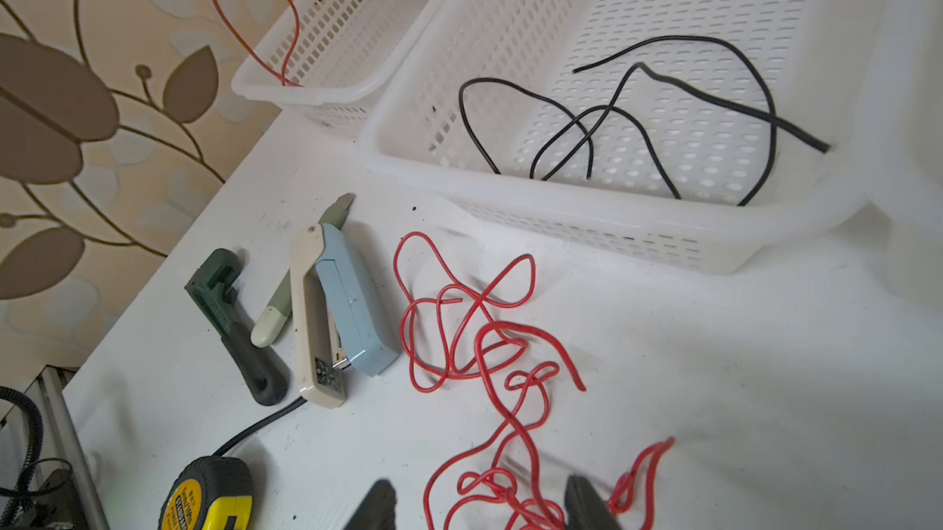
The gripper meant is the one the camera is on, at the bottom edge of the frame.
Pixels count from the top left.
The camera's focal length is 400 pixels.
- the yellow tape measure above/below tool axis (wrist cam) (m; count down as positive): +0.17
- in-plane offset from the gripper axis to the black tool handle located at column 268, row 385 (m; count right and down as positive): (-0.17, +0.14)
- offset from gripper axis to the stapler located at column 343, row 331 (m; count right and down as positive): (-0.10, +0.08)
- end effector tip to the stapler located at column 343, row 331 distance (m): 0.22
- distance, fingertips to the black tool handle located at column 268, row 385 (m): 0.29
